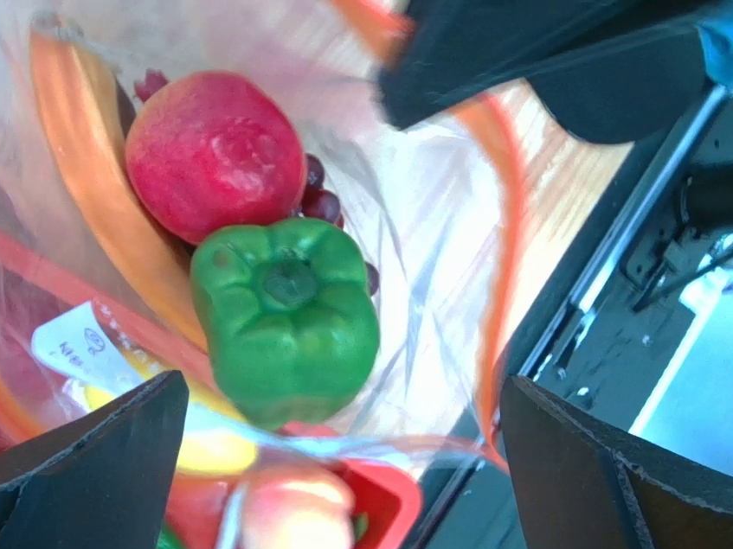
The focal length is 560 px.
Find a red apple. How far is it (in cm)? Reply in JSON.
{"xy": [213, 156], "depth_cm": 21.3}
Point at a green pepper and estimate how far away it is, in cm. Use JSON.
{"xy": [285, 318], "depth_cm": 20.2}
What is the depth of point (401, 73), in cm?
13.4
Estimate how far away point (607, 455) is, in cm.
9.1
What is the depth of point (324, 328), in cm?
20.0
